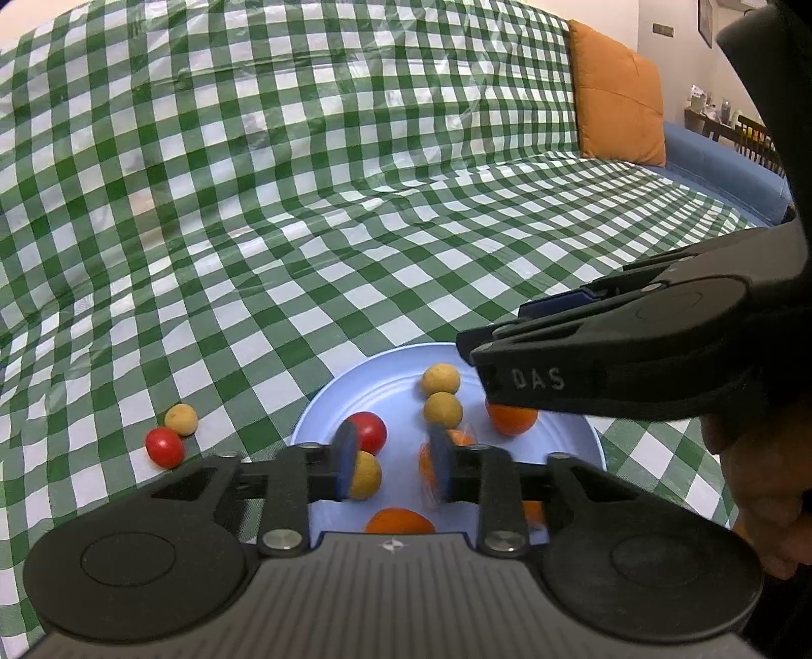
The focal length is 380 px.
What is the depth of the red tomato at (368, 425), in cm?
25.6
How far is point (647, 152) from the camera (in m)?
0.914
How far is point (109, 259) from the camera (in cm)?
39.2
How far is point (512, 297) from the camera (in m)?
0.384
